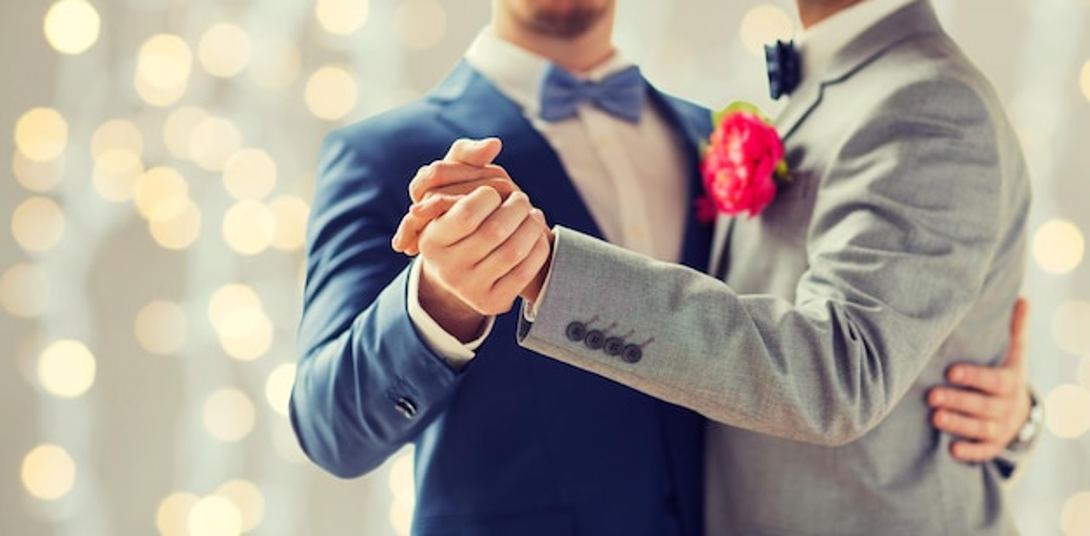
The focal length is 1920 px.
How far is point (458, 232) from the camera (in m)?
1.568
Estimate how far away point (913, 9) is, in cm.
186.3
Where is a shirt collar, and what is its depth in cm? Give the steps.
Position in the image: (523, 68)
Edges: (465, 60), (631, 65)
Apparent span = √((631 − 465)² + (65 − 60)²) = 166 px
Actual span ≈ 17.2 cm
Distance = focal length × actual span ÷ apparent span = 1920 × 17.2 ÷ 166 = 198.9 cm
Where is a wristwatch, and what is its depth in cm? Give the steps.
Position in the image: (1022, 439)
Edges: (1003, 475), (1040, 404)
Apparent span = √((1040 − 1003)² + (475 − 404)²) = 80 px
Actual span ≈ 8.4 cm
Distance = focal length × actual span ÷ apparent span = 1920 × 8.4 ÷ 80 = 201.6 cm
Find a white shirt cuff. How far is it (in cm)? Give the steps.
Position in the image: (437, 331)
Edges: (408, 289), (470, 359)
Apparent span = √((470 − 408)² + (359 − 289)²) = 94 px
Actual span ≈ 8.4 cm
Distance = focal length × actual span ÷ apparent span = 1920 × 8.4 ÷ 94 = 171.6 cm
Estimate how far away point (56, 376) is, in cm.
248.9
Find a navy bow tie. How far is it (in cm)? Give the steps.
Position in the image: (594, 93)
Edges: (542, 94), (646, 93)
Apparent span = √((646 − 542)² + (94 − 93)²) = 104 px
Actual span ≈ 10.9 cm
Distance = focal length × actual span ÷ apparent span = 1920 × 10.9 ÷ 104 = 201.2 cm
